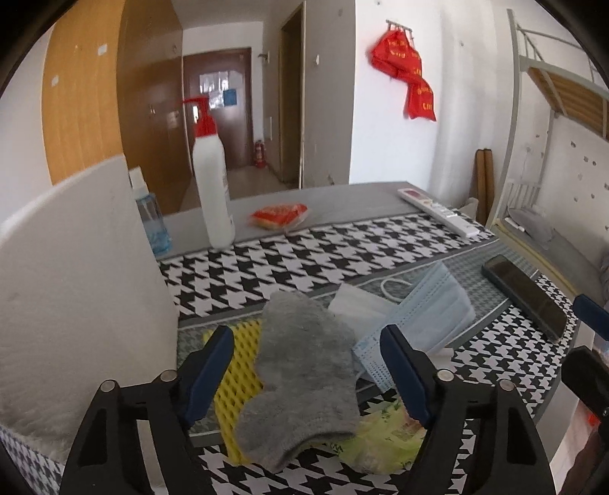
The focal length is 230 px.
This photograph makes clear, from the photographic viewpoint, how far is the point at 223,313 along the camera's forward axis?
0.703 feet

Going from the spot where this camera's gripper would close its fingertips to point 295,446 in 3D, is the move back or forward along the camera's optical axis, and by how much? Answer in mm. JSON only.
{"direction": "back", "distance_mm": 30}

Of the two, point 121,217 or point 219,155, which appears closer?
point 121,217

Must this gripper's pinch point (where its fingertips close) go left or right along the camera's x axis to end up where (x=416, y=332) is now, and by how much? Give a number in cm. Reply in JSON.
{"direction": "right", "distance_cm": 7.5}

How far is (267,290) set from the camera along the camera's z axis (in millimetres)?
240

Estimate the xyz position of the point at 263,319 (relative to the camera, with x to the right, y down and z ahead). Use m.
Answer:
(-0.027, 0.035, 0.147)

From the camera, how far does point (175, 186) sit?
2105mm

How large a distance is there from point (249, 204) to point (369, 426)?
0.392 metres

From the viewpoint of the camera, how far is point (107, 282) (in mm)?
92

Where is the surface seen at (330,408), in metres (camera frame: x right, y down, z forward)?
(0.014, 0.086, 0.121)

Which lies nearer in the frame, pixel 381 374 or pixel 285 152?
pixel 381 374

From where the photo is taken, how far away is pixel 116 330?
92 mm

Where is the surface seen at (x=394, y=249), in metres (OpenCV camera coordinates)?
(0.120, -0.021, 0.302)

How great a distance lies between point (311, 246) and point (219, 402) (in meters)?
0.218

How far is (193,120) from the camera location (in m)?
2.711

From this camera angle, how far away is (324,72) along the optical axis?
1189 millimetres

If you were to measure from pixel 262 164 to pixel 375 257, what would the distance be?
11.427 feet

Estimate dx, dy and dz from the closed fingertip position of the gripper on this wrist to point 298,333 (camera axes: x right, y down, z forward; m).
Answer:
(-0.005, 0.010, 0.017)

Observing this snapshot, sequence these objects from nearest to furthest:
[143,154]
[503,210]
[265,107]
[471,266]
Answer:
[471,266] < [503,210] < [143,154] < [265,107]

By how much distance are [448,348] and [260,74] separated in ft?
12.823

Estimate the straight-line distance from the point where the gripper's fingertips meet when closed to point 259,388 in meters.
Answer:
0.064

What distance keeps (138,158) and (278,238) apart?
1421mm

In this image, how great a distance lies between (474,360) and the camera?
0.162 metres

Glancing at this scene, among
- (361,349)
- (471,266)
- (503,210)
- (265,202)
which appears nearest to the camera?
(361,349)

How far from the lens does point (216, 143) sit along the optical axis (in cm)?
23.3

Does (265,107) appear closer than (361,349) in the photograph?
No

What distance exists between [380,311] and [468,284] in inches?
5.60
